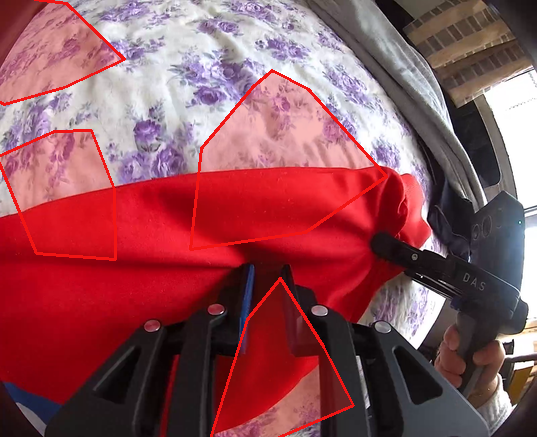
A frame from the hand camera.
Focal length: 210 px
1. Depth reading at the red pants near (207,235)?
I'd say 0.102m.
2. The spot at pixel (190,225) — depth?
I'd say 0.098m.
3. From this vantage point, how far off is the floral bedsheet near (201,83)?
Maybe 0.114m.
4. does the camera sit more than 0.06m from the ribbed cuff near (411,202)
Yes
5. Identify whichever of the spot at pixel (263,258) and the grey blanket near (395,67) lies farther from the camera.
It would be the grey blanket near (395,67).
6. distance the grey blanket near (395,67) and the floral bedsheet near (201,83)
It's about 0.309m.
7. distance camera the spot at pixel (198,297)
Around 0.096m.
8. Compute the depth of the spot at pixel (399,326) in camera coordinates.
0.167m, roughly.
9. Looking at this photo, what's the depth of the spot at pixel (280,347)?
Its depth is about 0.104m.
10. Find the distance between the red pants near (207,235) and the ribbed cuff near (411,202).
That's roughly 0.173m.
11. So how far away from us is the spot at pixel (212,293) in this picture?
Maybe 0.099m.
